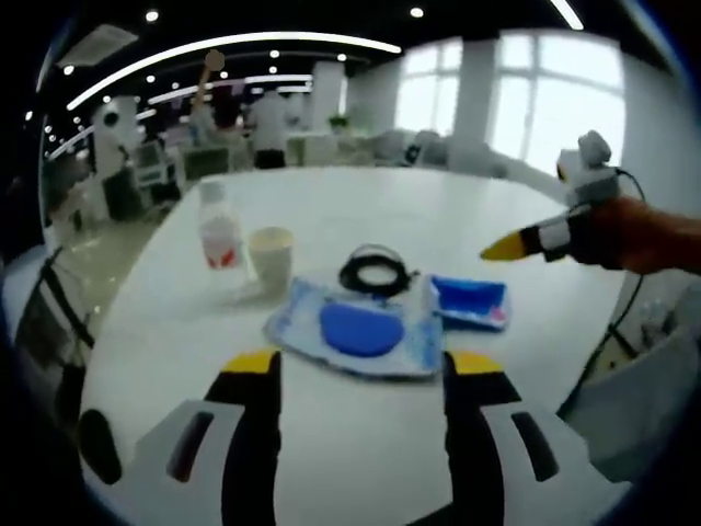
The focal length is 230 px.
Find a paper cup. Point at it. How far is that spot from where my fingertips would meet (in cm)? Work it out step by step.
Where the fingertips would meet: pixel (355, 348), depth ≈ 12.4 cm
Paper cup: pixel (271, 255), depth ≈ 28.5 cm
Forward = object depth − fingertip depth = 28.5 − 12.4 = 16.1 cm
Right of the fingertips ≈ -11.1 cm
Down from the fingertips ≈ -5.3 cm
Total distance = √(forward² + right² + down²) = √(16.1² + (-11.1)² + (-5.3)²) = 20.3 cm
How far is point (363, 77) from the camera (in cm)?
475.6
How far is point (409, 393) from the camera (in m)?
0.217
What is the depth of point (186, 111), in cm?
210.4
